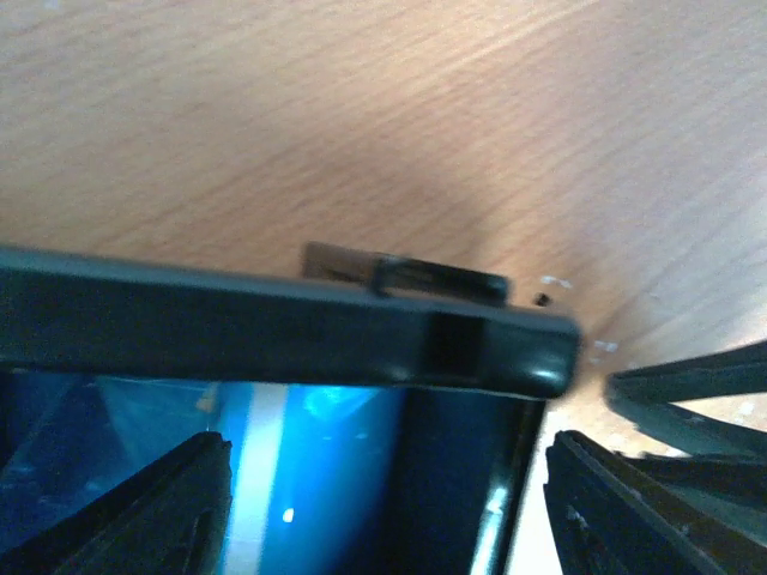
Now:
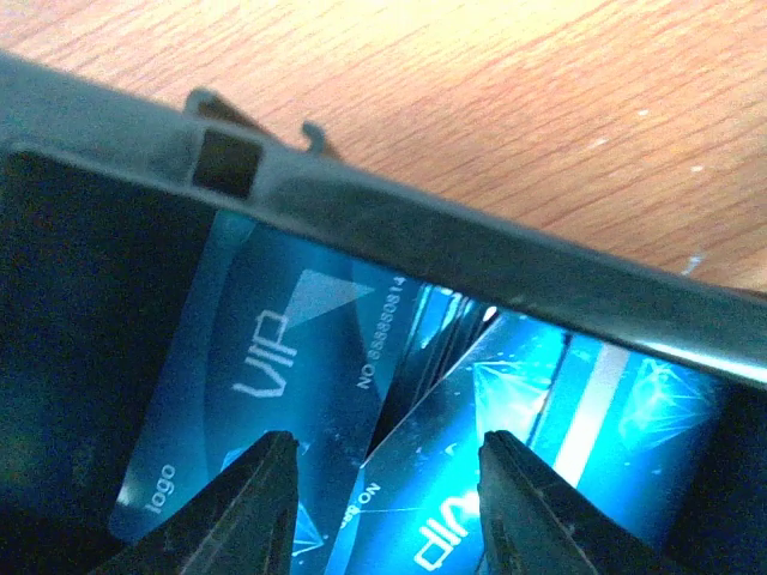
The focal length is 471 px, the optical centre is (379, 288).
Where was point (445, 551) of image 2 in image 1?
out of view
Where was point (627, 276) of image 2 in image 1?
moved
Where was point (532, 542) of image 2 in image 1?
on the gripper
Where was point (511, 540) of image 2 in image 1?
on the gripper
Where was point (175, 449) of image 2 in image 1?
out of view
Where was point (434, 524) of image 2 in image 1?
out of view
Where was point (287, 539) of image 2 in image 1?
on the gripper
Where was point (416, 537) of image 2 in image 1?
out of view
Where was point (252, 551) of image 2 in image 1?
on the gripper
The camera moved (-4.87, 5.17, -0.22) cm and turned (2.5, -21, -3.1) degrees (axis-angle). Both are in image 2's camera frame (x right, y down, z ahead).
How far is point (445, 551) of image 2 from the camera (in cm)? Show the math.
Same point in image 1: out of view, so can't triangulate
Depth ~ 11.8 cm
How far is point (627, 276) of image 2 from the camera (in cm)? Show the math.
Same point in image 1: it moved, so can't triangulate
Depth ~ 5.3 cm
